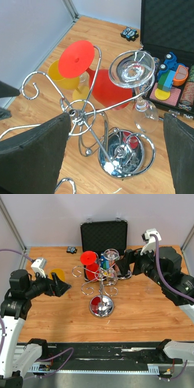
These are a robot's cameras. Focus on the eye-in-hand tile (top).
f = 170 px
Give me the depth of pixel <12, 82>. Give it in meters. 0.855 meters
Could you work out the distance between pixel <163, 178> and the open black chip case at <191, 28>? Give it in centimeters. 46.5 centimeters
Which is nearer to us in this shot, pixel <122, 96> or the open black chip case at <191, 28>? pixel <122, 96>
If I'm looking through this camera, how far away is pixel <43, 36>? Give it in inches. 34.6 inches
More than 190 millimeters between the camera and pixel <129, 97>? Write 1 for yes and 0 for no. 1
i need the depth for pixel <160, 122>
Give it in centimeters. 53.2 centimeters
